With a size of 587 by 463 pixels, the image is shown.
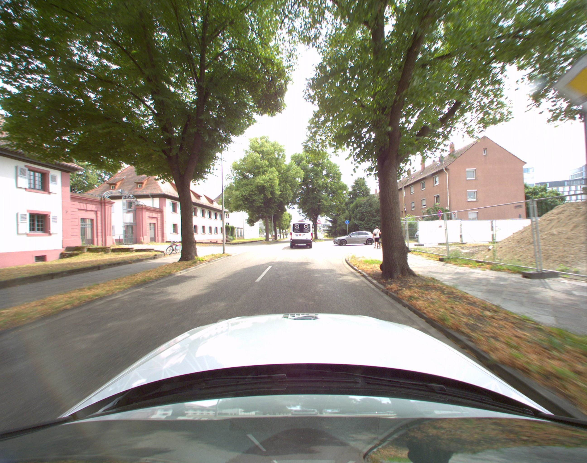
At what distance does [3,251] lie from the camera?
1327 centimetres

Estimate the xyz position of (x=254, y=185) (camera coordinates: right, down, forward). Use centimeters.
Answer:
(-583, -598, 2982)

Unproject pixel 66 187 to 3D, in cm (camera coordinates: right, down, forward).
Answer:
(-1787, -325, 1695)

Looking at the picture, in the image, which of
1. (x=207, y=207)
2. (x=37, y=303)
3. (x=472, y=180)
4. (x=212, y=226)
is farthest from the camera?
(x=212, y=226)

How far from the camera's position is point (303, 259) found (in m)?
11.9

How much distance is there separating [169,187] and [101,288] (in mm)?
30943

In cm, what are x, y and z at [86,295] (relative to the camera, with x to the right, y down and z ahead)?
(-513, 156, 533)

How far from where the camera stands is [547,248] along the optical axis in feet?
30.7

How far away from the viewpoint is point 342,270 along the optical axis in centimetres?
848

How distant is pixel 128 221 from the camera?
28862 millimetres

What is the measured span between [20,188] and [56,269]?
34.5ft

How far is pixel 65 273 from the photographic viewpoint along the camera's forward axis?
843cm

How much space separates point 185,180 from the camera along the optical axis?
413 inches

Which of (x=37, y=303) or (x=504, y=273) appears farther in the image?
(x=504, y=273)

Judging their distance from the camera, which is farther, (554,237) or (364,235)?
(364,235)

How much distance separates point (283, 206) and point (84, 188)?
33951mm

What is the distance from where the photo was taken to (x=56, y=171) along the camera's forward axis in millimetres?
16344

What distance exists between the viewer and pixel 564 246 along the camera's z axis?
8944 millimetres

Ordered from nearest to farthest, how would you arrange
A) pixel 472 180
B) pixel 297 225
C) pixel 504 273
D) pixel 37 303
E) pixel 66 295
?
pixel 37 303, pixel 66 295, pixel 504 273, pixel 297 225, pixel 472 180

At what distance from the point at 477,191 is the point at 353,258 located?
89.1ft

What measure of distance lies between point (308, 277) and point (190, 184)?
26.0 feet

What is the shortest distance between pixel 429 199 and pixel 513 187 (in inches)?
366

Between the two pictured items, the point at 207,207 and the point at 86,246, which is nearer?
the point at 86,246
